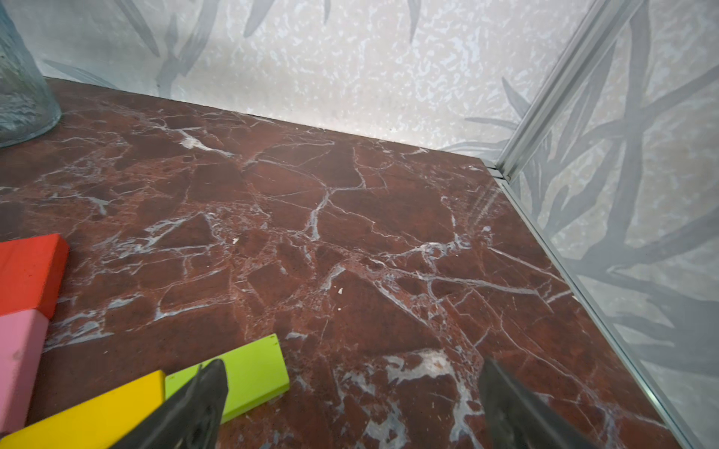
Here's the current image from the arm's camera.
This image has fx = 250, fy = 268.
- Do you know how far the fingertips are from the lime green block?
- 3.2 in
